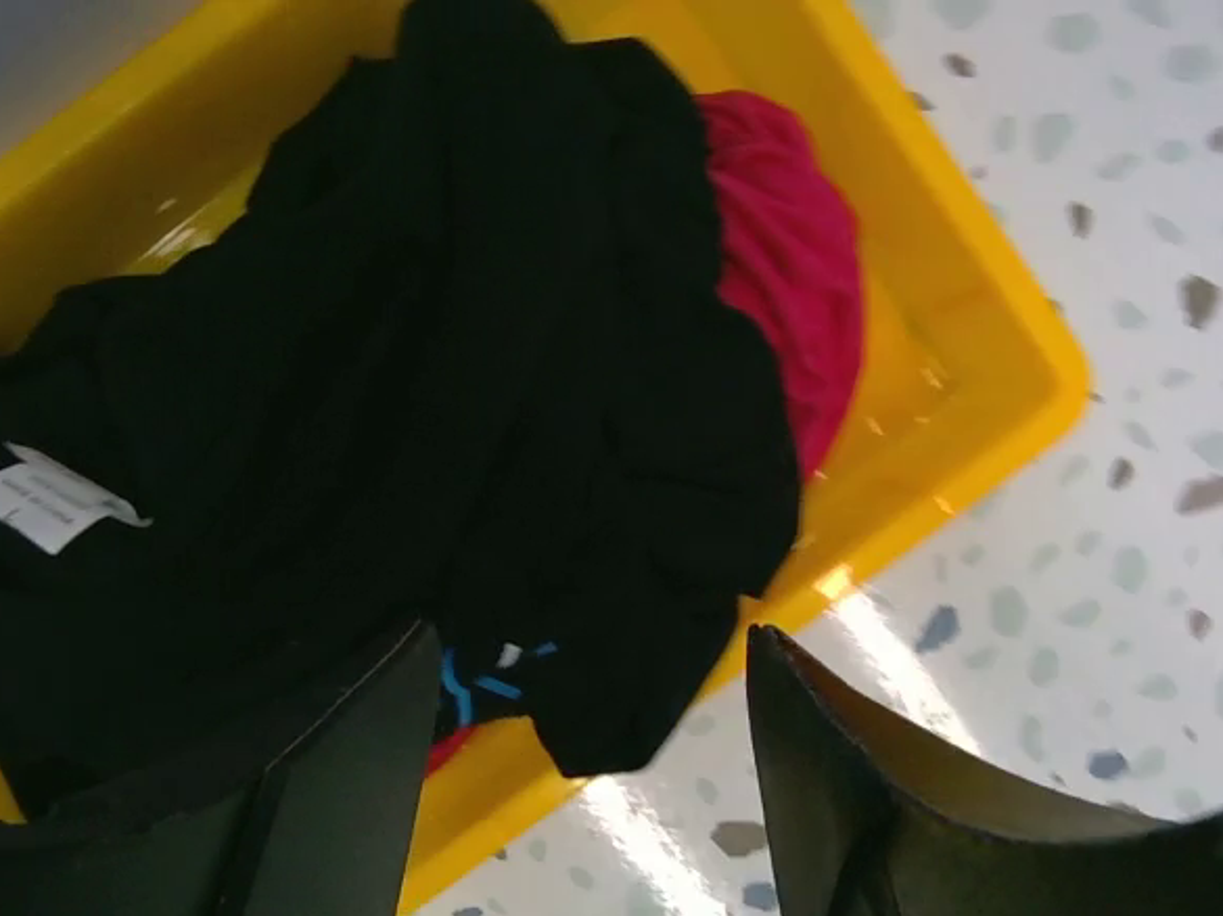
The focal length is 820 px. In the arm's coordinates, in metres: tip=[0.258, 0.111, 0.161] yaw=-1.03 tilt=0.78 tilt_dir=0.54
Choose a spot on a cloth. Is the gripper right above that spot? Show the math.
Cloth: pixel (791, 231)
Spot straight below the gripper: (597, 590)
Error right in the image: about 0.054 m
Error up in the image: about 0.099 m
Image right, in the arm's axes = (cos(yaw), sin(yaw)) = (cos(-1.03), sin(-1.03)) = (0.515, -0.857)
Image up, in the arm's axes = (-sin(yaw), cos(yaw)) = (0.857, 0.515)
Move = error right * image right + error up * image up = 0.054 * (0.515, -0.857) + 0.099 * (0.857, 0.515) = (0.113, 0.005) m
Target = tip + move = (0.258, 0.111) + (0.113, 0.005) = (0.371, 0.116) m
Length of the move = sqrt(0.113^2 + 0.005^2) = 0.113 m
Lined up (within 0.02 m)? 0.113 >= 0.02, so no
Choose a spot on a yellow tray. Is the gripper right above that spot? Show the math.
Yellow tray: pixel (134, 176)
Spot straight below the gripper: (597, 590)
Error right in the image: about -0.140 m
Error up in the image: about 0.117 m
Image right, in the arm's axes = (cos(yaw), sin(yaw)) = (cos(-1.03), sin(-1.03)) = (0.515, -0.857)
Image up, in the arm's axes = (-sin(yaw), cos(yaw)) = (0.857, 0.515)
Move = error right * image right + error up * image up = -0.140 * (0.515, -0.857) + 0.117 * (0.857, 0.515) = (0.028, 0.180) m
Target = tip + move = (0.258, 0.111) + (0.028, 0.180) = (0.286, 0.291) m
Length of the move = sqrt(0.028^2 + 0.180^2) = 0.182 m
Lined up (within 0.02 m)? 0.182 >= 0.02, so no
